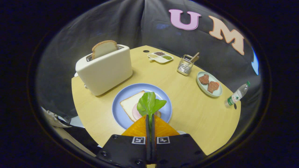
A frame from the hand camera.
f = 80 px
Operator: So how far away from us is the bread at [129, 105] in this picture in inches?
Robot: Maybe 9.7 inches.
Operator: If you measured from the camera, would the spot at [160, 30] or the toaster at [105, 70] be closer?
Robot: Should be the toaster at [105, 70].
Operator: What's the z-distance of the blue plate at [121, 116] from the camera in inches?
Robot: It's 8.9 inches away.
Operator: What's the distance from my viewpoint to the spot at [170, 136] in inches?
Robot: It's roughly 2.6 inches from the lens.
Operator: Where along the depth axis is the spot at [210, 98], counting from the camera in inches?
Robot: Roughly 12.3 inches from the viewpoint.
